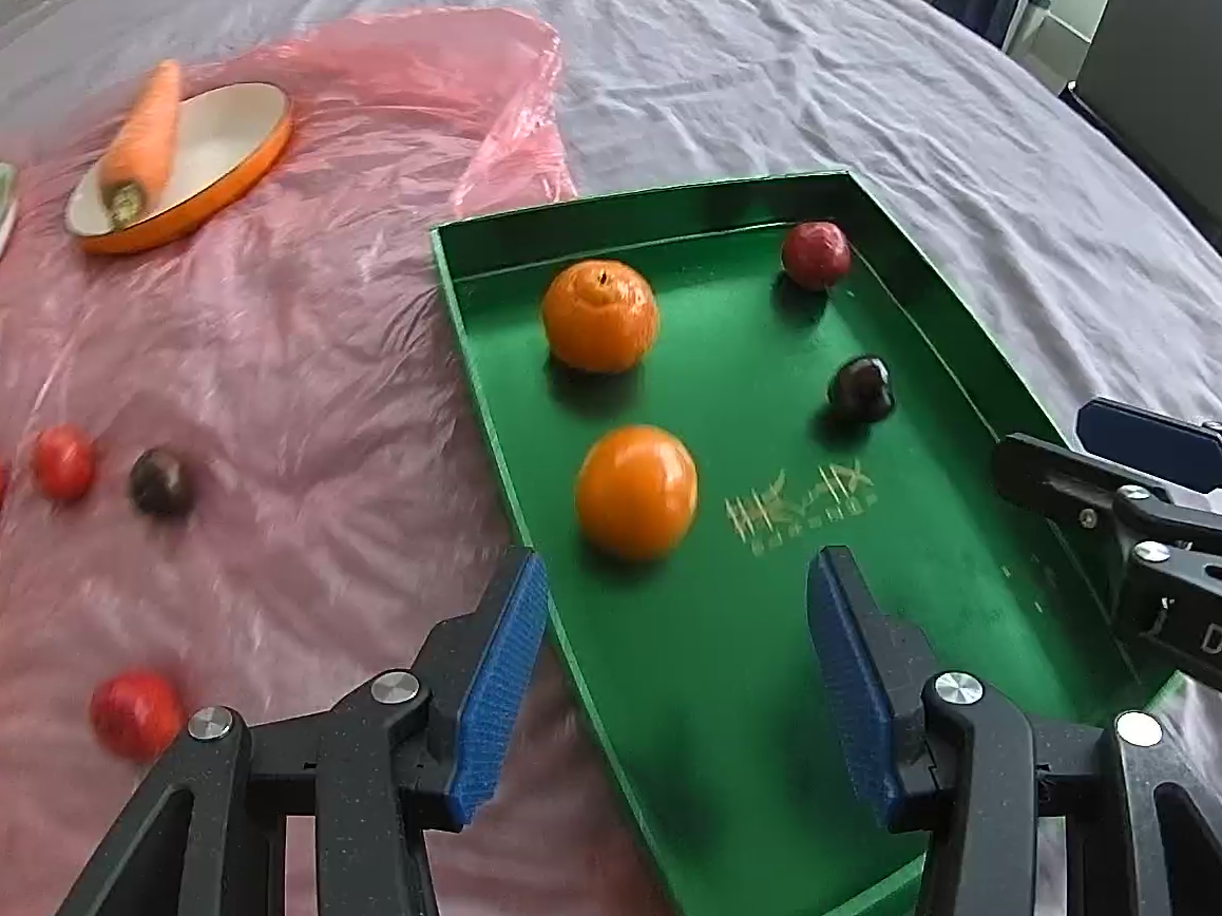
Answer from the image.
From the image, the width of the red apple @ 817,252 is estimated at 3cm.
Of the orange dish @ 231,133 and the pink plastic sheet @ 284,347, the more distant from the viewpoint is the orange dish.
